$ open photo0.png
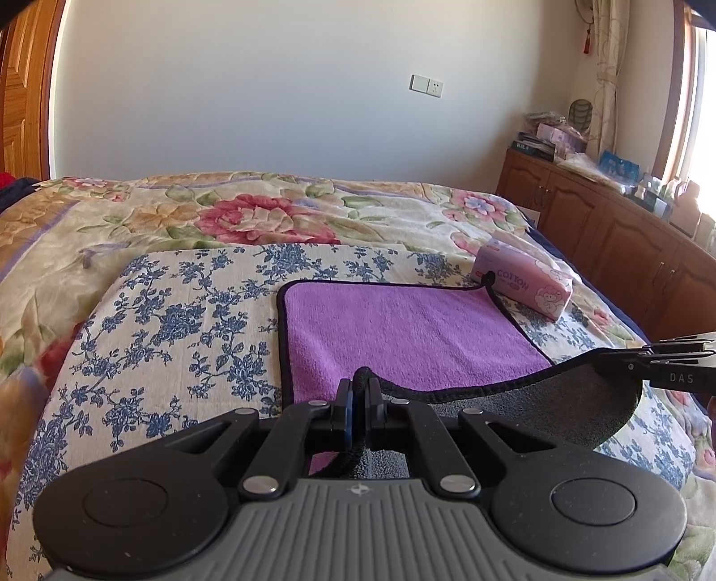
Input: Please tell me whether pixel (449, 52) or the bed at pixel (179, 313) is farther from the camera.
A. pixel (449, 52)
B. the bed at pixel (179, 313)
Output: A. pixel (449, 52)
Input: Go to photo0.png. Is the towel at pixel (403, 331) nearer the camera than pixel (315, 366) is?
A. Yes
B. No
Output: B. No
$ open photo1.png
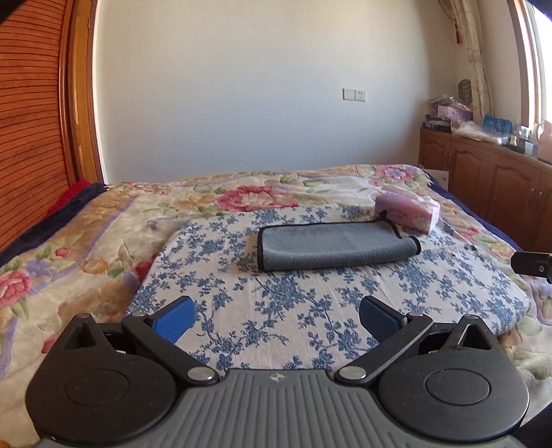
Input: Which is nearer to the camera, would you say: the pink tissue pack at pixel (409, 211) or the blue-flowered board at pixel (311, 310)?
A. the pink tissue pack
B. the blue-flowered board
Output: B. the blue-flowered board
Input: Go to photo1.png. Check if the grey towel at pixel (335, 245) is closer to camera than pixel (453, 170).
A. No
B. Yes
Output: B. Yes
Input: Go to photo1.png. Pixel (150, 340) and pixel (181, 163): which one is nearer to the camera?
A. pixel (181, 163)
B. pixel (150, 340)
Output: B. pixel (150, 340)
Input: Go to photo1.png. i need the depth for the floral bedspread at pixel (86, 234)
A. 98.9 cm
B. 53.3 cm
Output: B. 53.3 cm
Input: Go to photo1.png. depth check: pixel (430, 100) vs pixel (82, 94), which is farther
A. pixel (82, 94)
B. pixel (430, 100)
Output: B. pixel (430, 100)
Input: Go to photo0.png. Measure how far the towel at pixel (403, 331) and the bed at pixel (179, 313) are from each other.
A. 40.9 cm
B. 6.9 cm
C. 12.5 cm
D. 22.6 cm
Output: D. 22.6 cm
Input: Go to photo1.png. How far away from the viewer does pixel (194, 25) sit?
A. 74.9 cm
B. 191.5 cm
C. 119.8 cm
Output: C. 119.8 cm
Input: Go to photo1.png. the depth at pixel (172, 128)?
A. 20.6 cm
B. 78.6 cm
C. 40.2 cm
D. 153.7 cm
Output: D. 153.7 cm
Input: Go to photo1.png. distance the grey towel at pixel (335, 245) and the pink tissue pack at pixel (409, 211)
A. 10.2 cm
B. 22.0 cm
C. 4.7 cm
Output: B. 22.0 cm
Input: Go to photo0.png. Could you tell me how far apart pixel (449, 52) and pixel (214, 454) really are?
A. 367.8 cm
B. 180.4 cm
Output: B. 180.4 cm
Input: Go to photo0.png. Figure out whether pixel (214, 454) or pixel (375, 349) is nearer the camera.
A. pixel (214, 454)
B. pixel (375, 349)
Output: A. pixel (214, 454)
